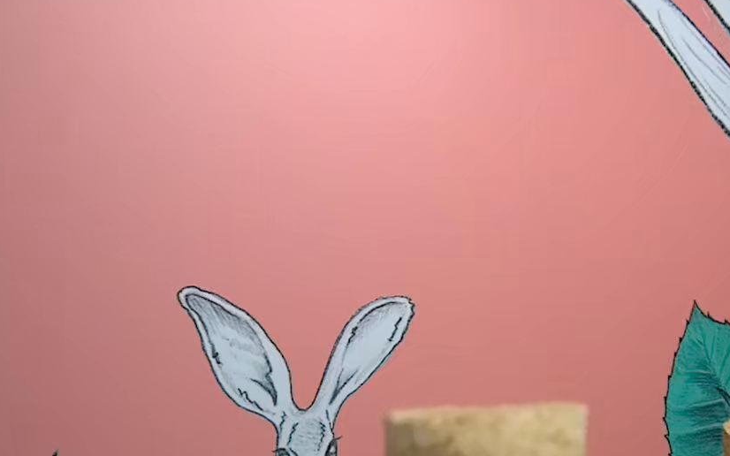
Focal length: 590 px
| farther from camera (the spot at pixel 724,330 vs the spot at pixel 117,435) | The spot at pixel 724,330. |
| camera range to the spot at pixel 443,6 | 18.7 inches. |
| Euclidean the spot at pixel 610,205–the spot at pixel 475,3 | 7.6 inches. |
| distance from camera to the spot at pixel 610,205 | 20.0 inches. |
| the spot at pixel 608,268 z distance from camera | 20.1 inches. |
